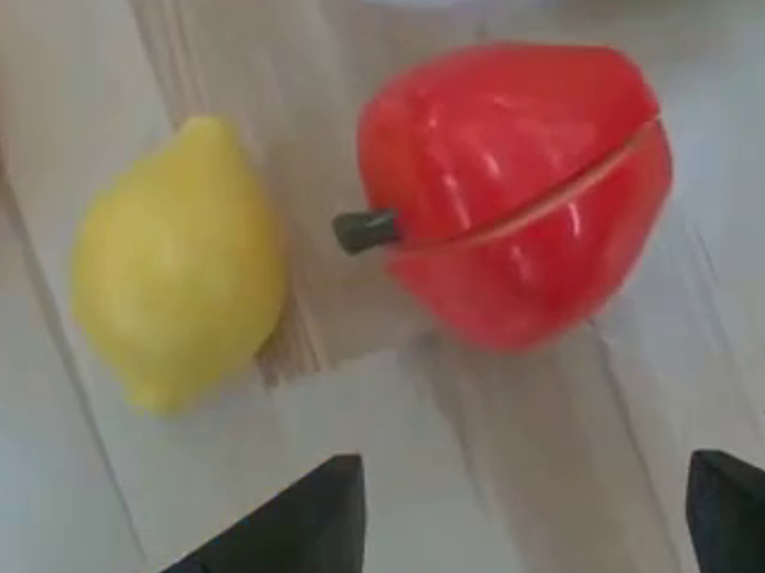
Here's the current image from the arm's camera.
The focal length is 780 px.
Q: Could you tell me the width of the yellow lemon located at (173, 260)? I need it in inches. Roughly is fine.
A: That'd be about 2 in.
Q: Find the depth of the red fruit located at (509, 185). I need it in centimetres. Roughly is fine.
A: Approximately 14 cm.
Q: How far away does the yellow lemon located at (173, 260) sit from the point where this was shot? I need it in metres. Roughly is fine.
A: It's about 0.15 m away.
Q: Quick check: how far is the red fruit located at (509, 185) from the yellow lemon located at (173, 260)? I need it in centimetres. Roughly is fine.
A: About 7 cm apart.
